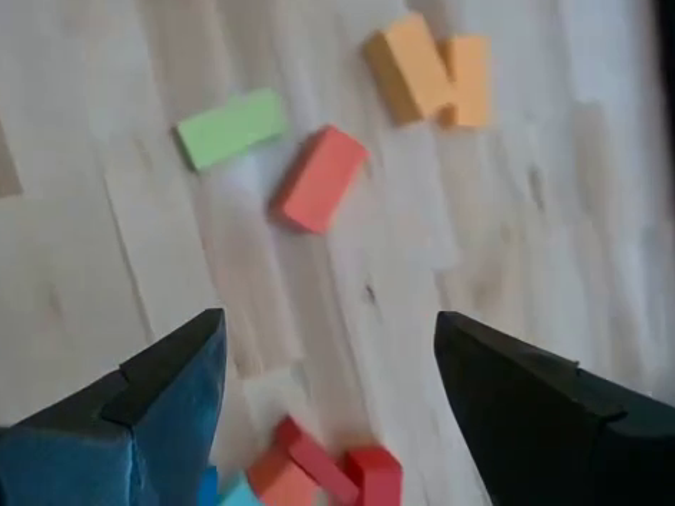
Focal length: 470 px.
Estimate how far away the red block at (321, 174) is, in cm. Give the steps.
Actual size ≈ 6.3 cm
Edge pixels: (292, 228), (344, 134)
Size in pixels = √((344 − 292)² + (228 − 134)²) = 107 px
Depth = focal length × actual size / size in pixels = 470 × 6.3 / 107 = 27.7 cm
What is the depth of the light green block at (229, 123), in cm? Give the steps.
Actual size ≈ 2.9 cm
Edge pixels: (221, 106), (244, 152)
Size in pixels = √((244 − 221)² + (152 − 106)²) = 51 px
Depth = focal length × actual size / size in pixels = 470 × 2.9 / 51 = 26.7 cm
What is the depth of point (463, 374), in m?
0.093
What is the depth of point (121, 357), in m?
0.278
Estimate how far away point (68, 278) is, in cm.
26.6
